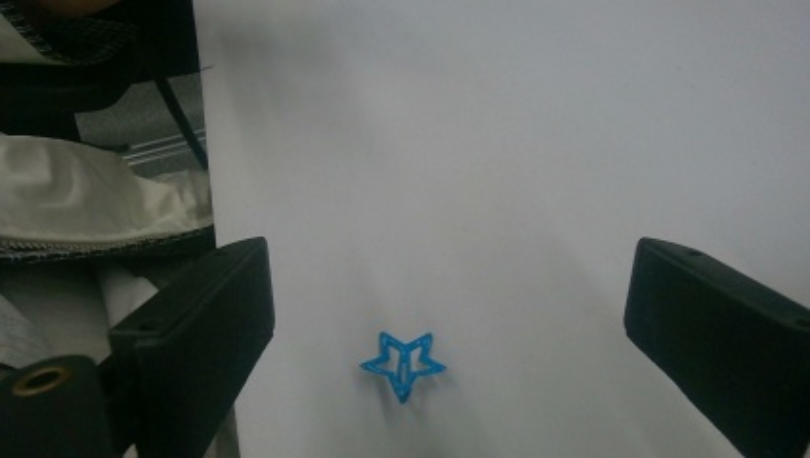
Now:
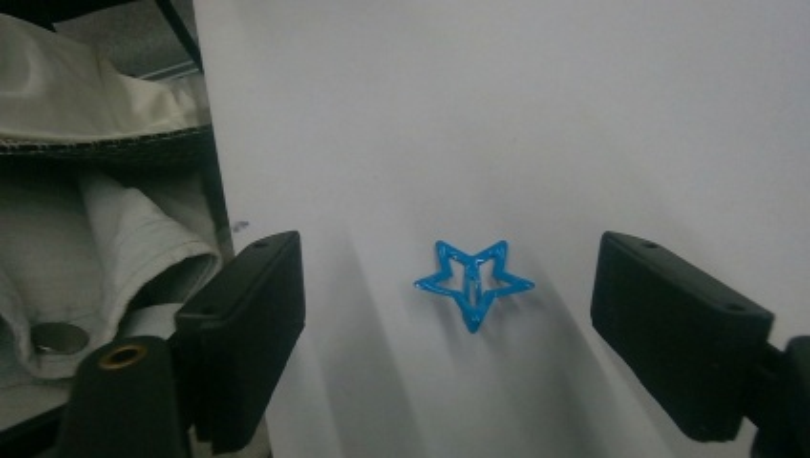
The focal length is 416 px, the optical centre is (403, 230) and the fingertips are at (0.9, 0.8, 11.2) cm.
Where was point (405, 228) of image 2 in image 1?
[357, 321]
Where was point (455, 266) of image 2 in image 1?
[393, 351]
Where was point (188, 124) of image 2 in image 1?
[189, 221]
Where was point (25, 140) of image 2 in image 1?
[66, 243]
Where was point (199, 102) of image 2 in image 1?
[199, 199]
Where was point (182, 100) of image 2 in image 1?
[185, 198]
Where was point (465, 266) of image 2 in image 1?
[400, 352]
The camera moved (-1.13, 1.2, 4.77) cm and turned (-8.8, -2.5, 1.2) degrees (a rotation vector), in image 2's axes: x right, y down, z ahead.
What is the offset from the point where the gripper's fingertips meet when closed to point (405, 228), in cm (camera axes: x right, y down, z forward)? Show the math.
Match in image 1: (357, 321)
Lens distortion: small
Without the rotation = (357, 321) rotated by (8.8, 2.5, -1.2) degrees = (377, 256)
Disparity in x = 377 − 405 = -28 px
Pixels from centre = 377 − 403 = -26 px
Depth = (focal length × move right − pixels from centre × move ahead) ÷ disparity = (416 × (-1.13) − (-26) × 4.77) ÷ (-28) = (-470.08 − (-124.02)) ÷ (-28) = -346.06 ÷ (-28) = 12.4 cm
Right of the camera = (x − centre x) × depth ÷ focal length = (405 − 403) × 12.4 ÷ 416 = 0.1 cm
Down from the camera = (y − centre y) × depth ÷ focal length = (228 − 230) × 12.4 ÷ 416 = -0.1 cm
From the fingertips = (right, down, depth) − fingertips = (0.1, -0.1, 12.4) − (0.9, 0.8, 11.2) = (-0.8, -0.9, 1.2) cm
Would closing now pinch that exact spot? maybe
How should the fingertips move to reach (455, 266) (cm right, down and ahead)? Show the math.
Match in image 1: (393, 351)
Lens distortion: small
Without the rotation = (393, 351) rotated by (8.8, 2.5, -1.2) degrees = (413, 284)
Disparity in x = 413 − 455 = -42 px
Pixels from centre = 413 − 403 = 10 px
Depth = (focal length × move right − pixels from centre × move ahead) ÷ disparity = (416 × (-1.13) − 10 × 4.77) ÷ (-42) = (-470.08 − 47.7) ÷ (-42) = -517.78 ÷ (-42) = 12.3 cm
Right of the camera = (x − centre x) × depth ÷ focal length = (455 − 403) × 12.3 ÷ 416 = 1.5 cm
Down from the camera = (y − centre y) × depth ÷ focal length = (266 − 230) × 12.3 ÷ 416 = 1.1 cm
From the fingertips = (right, down, depth) − fingertips = (1.5, 1.1, 12.3) − (0.9, 0.8, 11.2) = (0.6, 0.3, 1.1) cm
Would closing now pinch that exact spot? maybe
